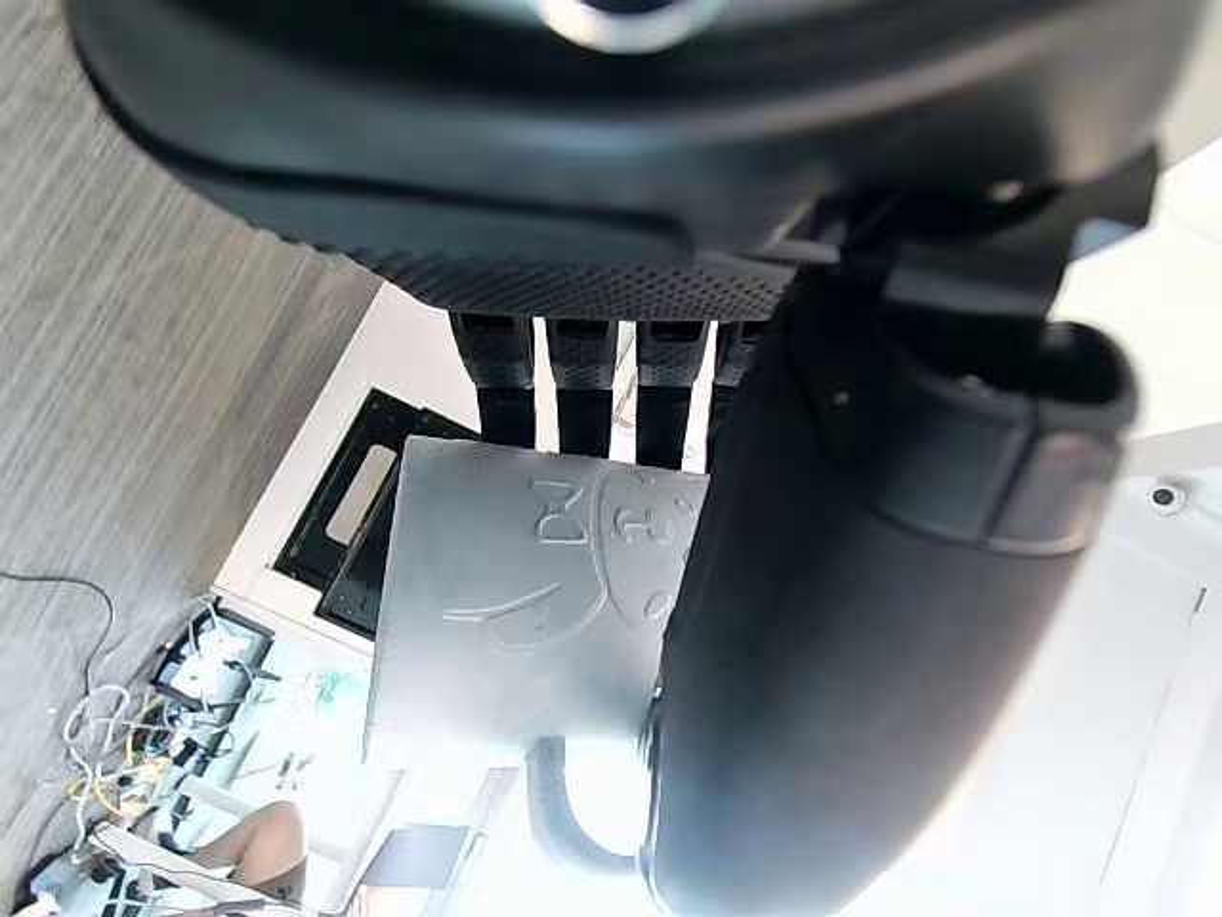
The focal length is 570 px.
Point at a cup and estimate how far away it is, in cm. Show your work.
Location: (505, 610)
Endpoints: (512, 754), (556, 454)
Size in pixels = sqrt((556 - 512)**2 + (754 - 454)**2) = 303 px
Physical size ~ 5.9 cm
Depth = focal length * physical size / size in pixels = 570 * 5.9 / 303 = 11.1 cm
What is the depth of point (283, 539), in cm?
156.0
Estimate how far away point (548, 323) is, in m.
0.11
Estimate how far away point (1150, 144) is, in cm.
4.5
